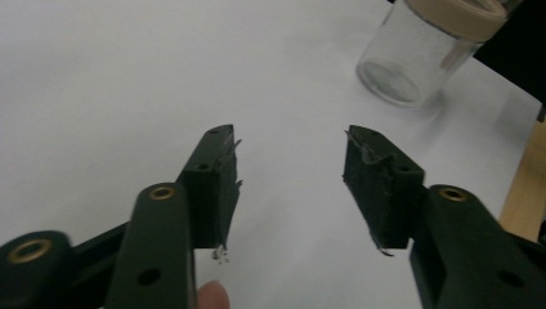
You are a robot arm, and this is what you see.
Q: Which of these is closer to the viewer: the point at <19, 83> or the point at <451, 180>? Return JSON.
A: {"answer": "point at <19, 83>"}
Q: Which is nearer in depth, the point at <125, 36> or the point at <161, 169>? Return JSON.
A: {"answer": "point at <161, 169>"}
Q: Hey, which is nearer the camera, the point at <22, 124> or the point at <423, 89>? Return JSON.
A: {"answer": "point at <22, 124>"}
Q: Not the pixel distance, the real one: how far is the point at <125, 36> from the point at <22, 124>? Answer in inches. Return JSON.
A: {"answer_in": 4.0}
